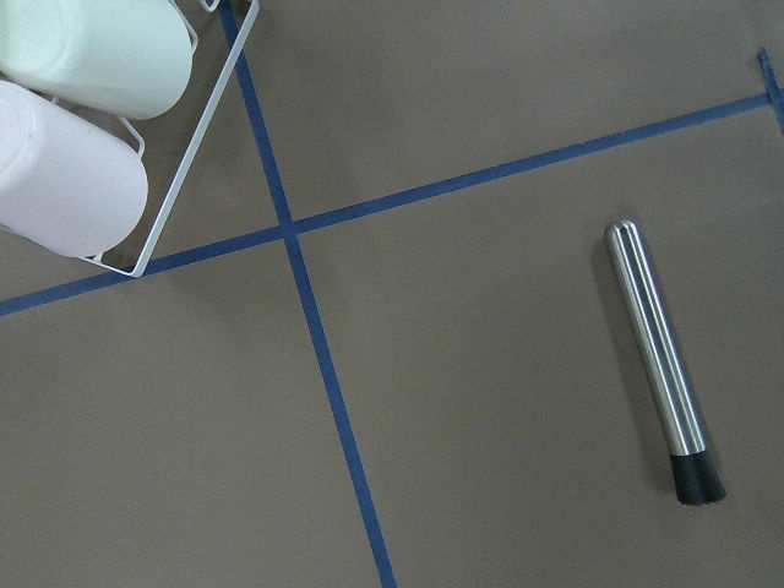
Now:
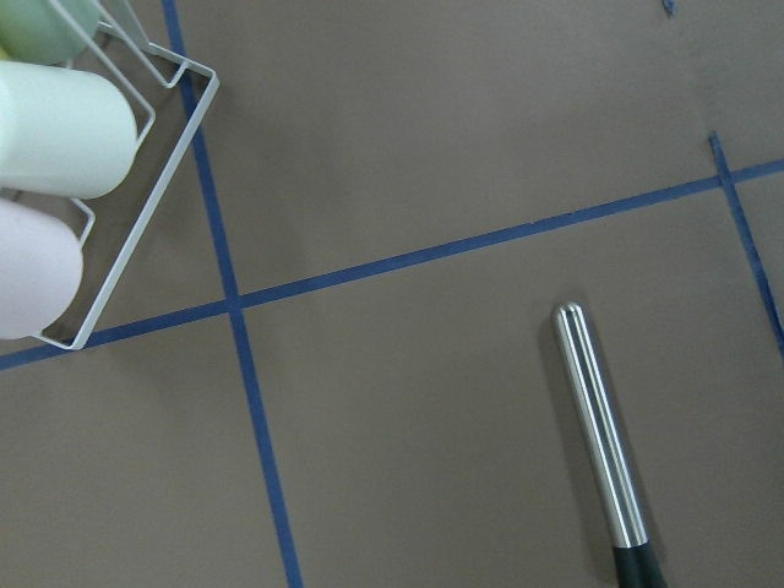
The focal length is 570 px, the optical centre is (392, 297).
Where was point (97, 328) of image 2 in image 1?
[154, 256]
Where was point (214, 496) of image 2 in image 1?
[278, 418]
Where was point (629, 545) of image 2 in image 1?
[686, 453]
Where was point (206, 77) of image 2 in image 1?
[246, 2]
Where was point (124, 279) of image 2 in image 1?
[177, 207]
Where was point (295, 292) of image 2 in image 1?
[349, 216]
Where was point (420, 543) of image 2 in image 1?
[481, 458]
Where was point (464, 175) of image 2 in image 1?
[514, 96]
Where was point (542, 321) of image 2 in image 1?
[595, 240]
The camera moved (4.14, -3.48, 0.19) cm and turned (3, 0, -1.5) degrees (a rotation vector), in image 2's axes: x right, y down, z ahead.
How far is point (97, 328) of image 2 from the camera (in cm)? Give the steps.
Same point in image 1: (154, 256)
Lens distortion: small
Without the rotation = (154, 256) rotated by (-3, 0, 1.5) degrees = (155, 280)
Disparity in x = 155 - 97 = 58 px
Pixels from centre = 155 - 392 = -237 px
Depth = (focal length * move right - pixels from centre * move ahead) / disparity = (570 * 4.14 - (-237) * 0.19) / 58 = (2359.8 - (-45.03)) / 58 = 2404.83 / 58 = 41.5 cm
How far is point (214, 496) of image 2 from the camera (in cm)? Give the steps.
Same point in image 1: (278, 418)
Lens distortion: small
Without the rotation = (278, 418) rotated by (-3, 0, 1.5) degrees = (273, 446)
Disparity in x = 273 - 214 = 59 px
Pixels from centre = 273 - 392 = -119 px
Depth = (focal length * move right - pixels from centre * move ahead) / disparity = (570 * 4.14 - (-119) * 0.19) / 59 = (2359.8 - (-22.61)) / 59 = 2382.41 / 59 = 40.4 cm
